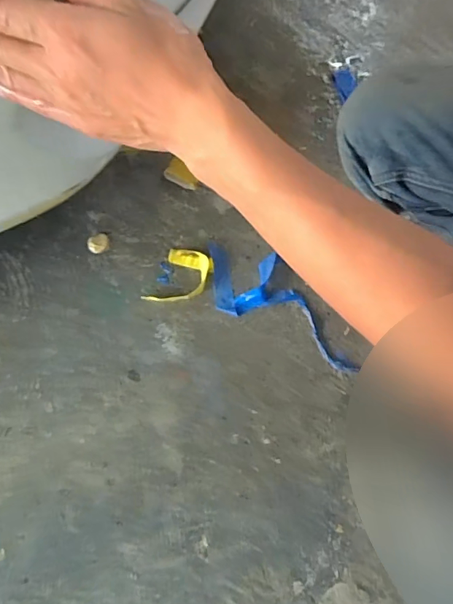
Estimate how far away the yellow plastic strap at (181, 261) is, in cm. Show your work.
Edge pixels: (141, 298), (211, 259)
True size ≈ 11.9 cm
Size in the image = √((211 − 141)² + (298 − 259)²) = 80 px
Focal length ≈ 450 px
Distance from the camera = focal length × true size ÷ size in the image = 450 × 11.9 ÷ 80 = 66.9 cm
